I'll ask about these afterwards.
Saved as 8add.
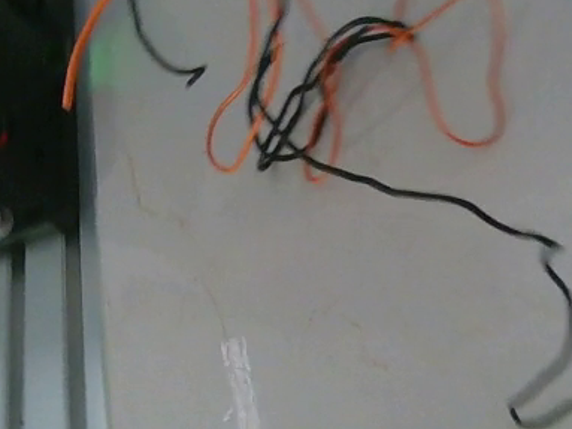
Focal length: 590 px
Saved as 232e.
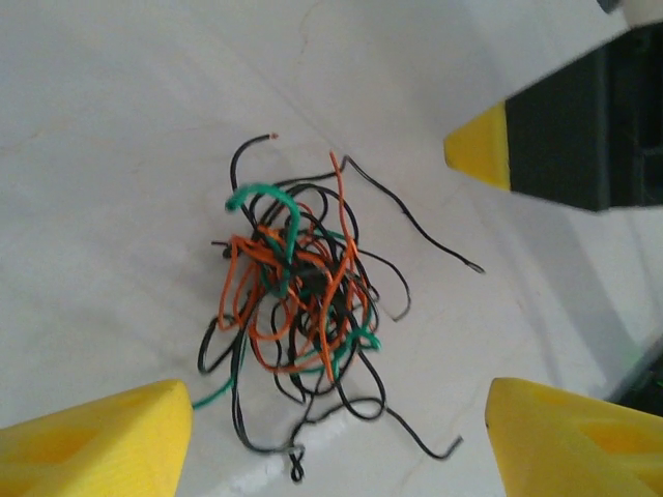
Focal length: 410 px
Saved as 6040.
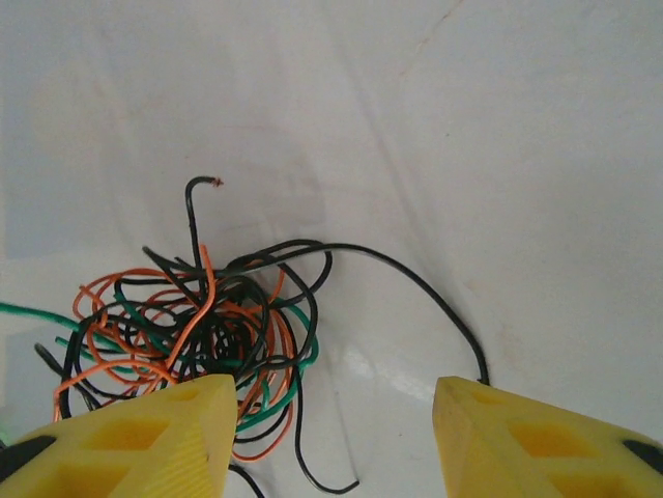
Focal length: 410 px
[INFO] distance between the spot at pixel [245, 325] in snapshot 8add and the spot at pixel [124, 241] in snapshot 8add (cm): 7.6
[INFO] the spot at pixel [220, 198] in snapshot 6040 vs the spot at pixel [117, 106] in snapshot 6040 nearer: spot at pixel [220, 198] in snapshot 6040
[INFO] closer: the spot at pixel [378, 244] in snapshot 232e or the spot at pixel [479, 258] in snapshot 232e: spot at pixel [378, 244] in snapshot 232e
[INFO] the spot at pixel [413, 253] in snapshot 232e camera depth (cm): 28.2
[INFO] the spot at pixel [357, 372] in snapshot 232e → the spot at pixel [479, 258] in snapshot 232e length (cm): 14.1
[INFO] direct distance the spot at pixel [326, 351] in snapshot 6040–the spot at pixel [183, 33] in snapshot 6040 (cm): 16.7
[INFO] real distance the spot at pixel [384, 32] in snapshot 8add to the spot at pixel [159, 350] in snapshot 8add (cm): 17.3
